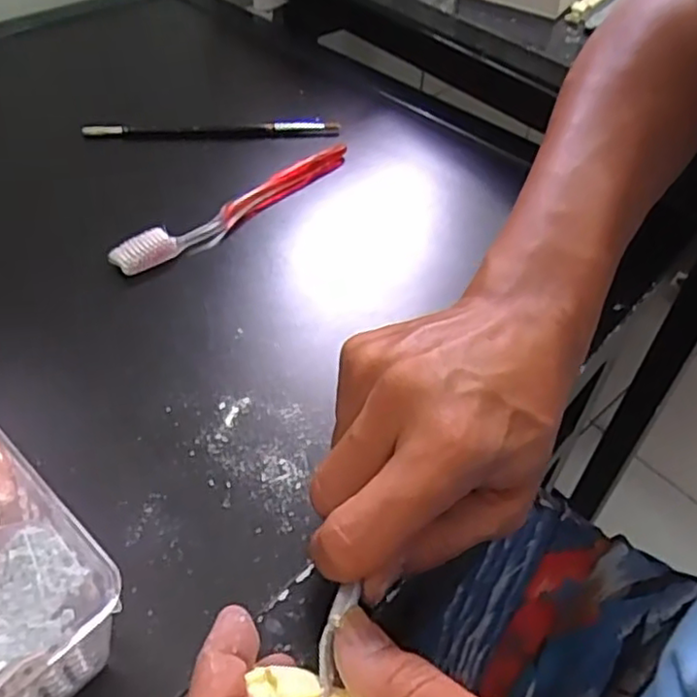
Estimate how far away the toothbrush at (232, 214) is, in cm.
44.7
